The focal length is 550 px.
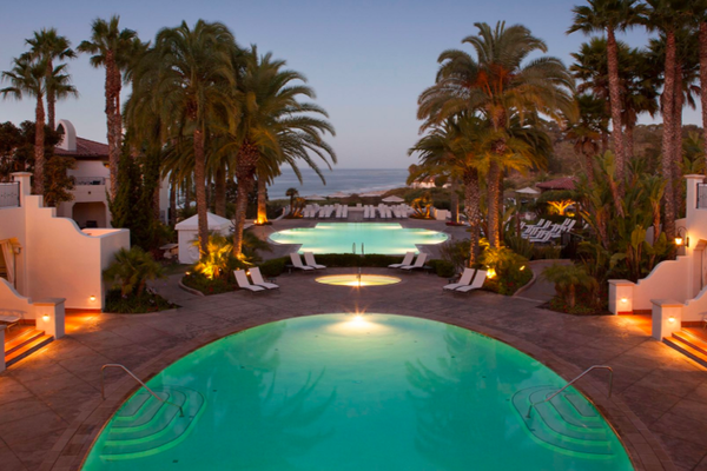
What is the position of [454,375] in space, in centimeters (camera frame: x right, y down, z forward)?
(182, 252, 985)

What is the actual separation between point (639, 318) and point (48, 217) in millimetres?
14240

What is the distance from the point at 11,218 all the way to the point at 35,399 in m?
6.32

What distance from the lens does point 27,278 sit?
13.4 metres

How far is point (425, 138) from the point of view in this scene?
20156mm

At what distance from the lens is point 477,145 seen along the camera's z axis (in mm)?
15930

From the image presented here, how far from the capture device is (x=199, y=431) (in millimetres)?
7637

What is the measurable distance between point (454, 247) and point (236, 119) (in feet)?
27.1

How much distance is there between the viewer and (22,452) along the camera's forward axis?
6.48 m

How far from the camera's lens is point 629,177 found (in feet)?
58.3

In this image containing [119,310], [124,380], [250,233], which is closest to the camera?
[124,380]

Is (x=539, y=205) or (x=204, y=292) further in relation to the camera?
(x=539, y=205)

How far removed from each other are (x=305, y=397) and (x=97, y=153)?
27.7m

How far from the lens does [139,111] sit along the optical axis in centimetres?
1586

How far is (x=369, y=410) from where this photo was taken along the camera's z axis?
27.4 feet

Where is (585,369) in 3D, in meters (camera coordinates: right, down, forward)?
(3.98, 2.30, 9.40)

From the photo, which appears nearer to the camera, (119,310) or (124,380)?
(124,380)

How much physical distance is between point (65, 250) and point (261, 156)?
28.4 ft

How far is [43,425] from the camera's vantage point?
720 centimetres

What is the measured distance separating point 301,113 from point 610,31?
1022 cm

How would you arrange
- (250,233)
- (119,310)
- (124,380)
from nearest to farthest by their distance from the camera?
(124,380), (119,310), (250,233)

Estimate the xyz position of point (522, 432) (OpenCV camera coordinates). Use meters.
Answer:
(2.33, 2.72, 7.54)

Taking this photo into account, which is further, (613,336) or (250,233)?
(250,233)
